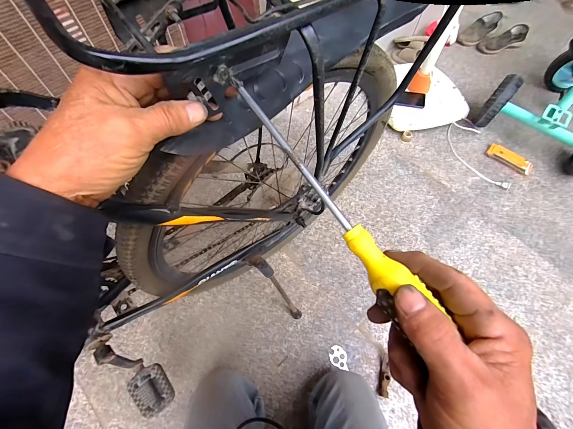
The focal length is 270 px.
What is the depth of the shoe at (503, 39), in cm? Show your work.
Edges: (476, 49), (529, 27)
Real size across the line of sight ~ 27.7 cm
Apparent size = sqrt((529 - 476)**2 + (49 - 27)**2) = 57 px
Distance = focal length * real size / apparent size = 270 * 27.7 / 57 = 131.2 cm
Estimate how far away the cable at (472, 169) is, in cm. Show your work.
Edges: (449, 125), (507, 189)
Real size across the line of sight ~ 34.2 cm
Apparent size = sqrt((507 - 449)**2 + (189 - 125)**2) = 86 px
Distance = focal length * real size / apparent size = 270 * 34.2 / 86 = 107.4 cm
